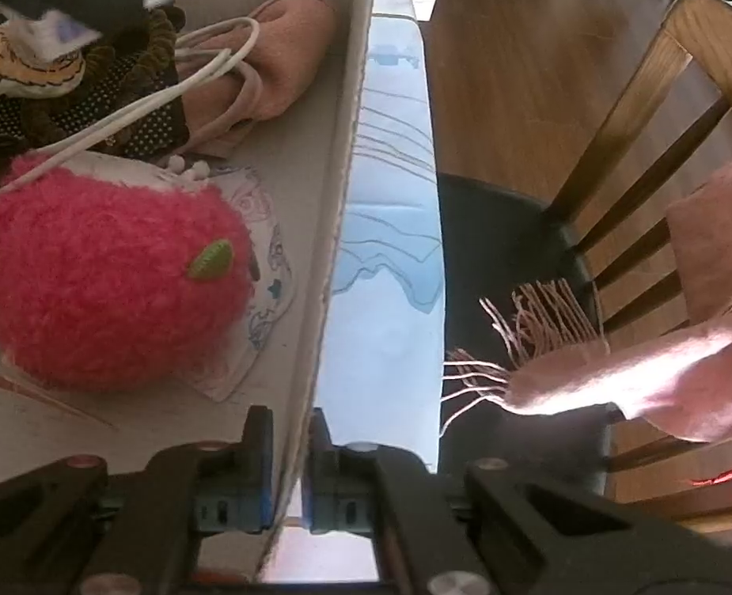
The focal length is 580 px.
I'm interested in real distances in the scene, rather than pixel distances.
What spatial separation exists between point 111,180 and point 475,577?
0.153 metres

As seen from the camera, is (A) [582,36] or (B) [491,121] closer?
(B) [491,121]

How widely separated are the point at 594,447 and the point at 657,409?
10.1 cm

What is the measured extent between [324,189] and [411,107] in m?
0.085

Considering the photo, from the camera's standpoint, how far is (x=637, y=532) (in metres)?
0.068

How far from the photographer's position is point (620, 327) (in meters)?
0.653

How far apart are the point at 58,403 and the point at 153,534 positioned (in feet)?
0.562

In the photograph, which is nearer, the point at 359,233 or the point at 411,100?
the point at 359,233

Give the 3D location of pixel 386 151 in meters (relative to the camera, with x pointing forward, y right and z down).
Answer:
(0.297, 0.011, -0.075)

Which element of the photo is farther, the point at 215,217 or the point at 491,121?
the point at 491,121

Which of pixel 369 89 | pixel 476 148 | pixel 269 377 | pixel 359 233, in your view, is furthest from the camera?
pixel 476 148

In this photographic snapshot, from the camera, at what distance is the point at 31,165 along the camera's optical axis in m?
0.163

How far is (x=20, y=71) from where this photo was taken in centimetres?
18.6

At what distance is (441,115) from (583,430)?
908mm

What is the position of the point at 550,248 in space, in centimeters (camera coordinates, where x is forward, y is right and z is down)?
(67.0, 21.8, -5.7)

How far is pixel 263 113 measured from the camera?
254mm

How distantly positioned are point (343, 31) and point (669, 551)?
279 mm

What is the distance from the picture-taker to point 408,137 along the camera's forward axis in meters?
0.305

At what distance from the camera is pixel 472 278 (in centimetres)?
63.2

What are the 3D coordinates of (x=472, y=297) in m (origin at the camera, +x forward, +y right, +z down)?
(0.620, 0.113, 0.000)

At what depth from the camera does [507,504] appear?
7.7 centimetres

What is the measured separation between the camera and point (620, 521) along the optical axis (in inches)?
2.84

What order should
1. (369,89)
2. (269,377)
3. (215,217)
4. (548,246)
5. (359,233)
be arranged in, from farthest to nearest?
(548,246) → (369,89) → (359,233) → (269,377) → (215,217)
